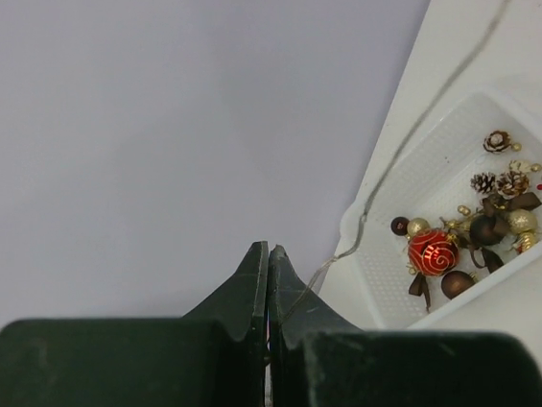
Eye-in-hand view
### distance the spot at [279, 302] and the spot at [230, 241]
In inches, please. Roughly is fine. Just the number.
27

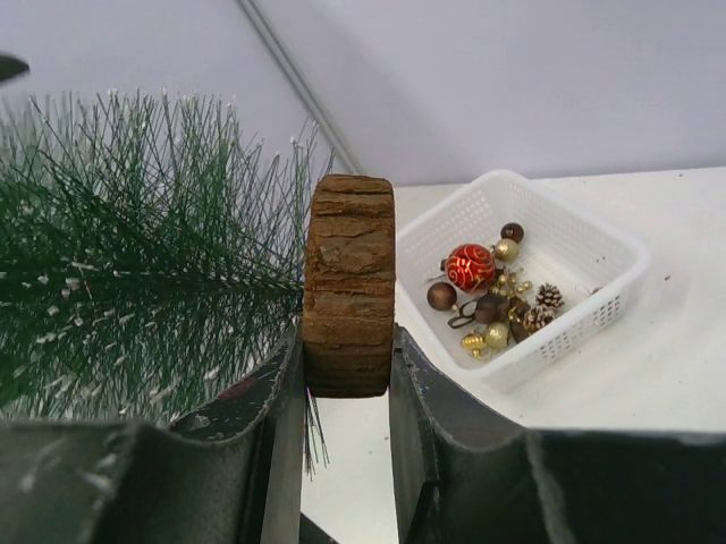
### distance the spot at [365, 496] and the spot at [83, 288]
In inches, please. Roughly is fine. Just the number.
20

